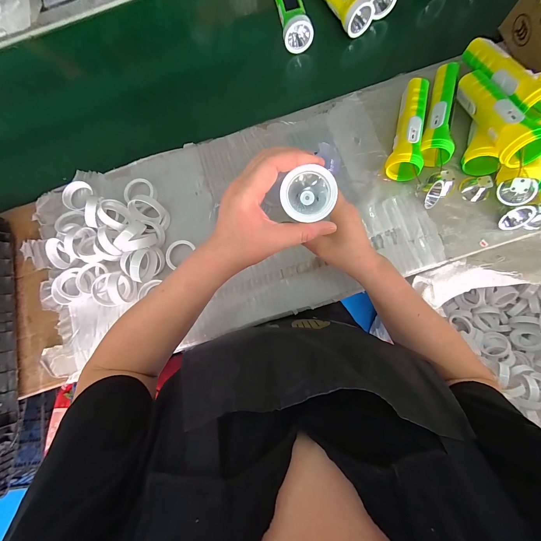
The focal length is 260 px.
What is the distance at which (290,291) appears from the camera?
0.416 metres

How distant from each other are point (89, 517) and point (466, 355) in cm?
37.9

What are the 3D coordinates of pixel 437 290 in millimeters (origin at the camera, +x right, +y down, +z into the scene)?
(300, 36, 473)

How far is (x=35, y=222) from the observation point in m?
0.471

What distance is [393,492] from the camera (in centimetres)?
14.3

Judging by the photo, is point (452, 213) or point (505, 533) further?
point (452, 213)

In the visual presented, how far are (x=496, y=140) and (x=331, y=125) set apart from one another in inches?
9.12

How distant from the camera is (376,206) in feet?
1.398

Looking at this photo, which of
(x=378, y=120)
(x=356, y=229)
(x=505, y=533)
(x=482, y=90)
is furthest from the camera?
(x=378, y=120)

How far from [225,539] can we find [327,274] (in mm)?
327

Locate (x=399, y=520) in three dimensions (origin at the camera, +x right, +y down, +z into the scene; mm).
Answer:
(67, 129, 136)

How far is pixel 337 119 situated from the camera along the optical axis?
44.7 centimetres

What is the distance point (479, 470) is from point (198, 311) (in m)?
0.280

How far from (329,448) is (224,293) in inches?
11.25

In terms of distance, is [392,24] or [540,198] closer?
[540,198]

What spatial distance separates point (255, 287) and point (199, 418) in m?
0.240

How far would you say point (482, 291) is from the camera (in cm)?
55.6

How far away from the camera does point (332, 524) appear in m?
0.149

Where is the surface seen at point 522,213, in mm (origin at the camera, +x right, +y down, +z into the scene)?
(356, -80, 373)

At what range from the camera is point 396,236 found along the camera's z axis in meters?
0.415

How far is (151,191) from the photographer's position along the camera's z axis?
17.77 inches

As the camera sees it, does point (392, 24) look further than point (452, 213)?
Yes

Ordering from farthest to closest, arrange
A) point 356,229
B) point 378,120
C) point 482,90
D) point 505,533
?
1. point 378,120
2. point 482,90
3. point 356,229
4. point 505,533
